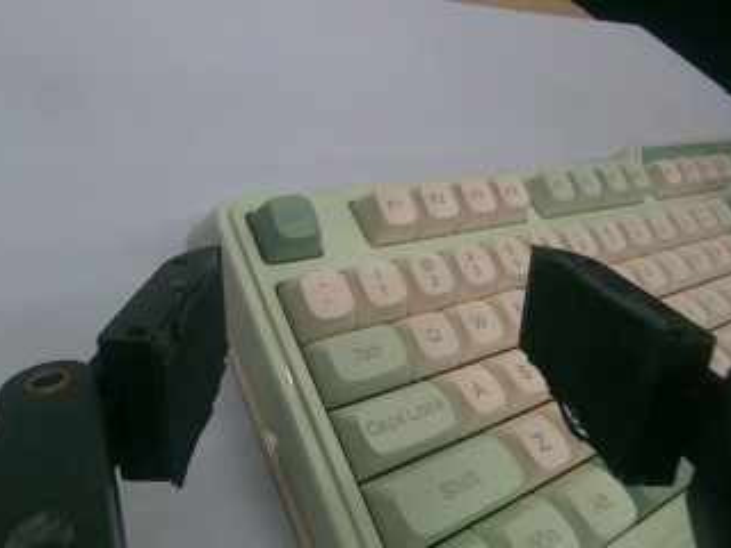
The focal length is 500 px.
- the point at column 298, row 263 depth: 6 in.
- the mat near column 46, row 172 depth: 7 in.
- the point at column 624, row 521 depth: 5 in.
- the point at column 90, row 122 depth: 8 in.
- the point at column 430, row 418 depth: 5 in.
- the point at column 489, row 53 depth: 15 in.
